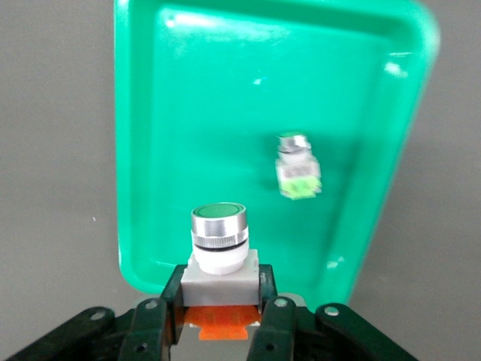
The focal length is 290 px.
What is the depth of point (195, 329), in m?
0.402
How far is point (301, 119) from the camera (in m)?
0.285
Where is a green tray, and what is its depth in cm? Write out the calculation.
Location: (216, 75)
Endpoints: (116, 153), (400, 153)
Span in pixels = 400 - 116 = 284 px
Real span ≈ 26.6 cm
Depth = focal length · real span / span in pixels = 290 · 26.6 / 284 = 27.2 cm
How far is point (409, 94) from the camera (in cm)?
24.4
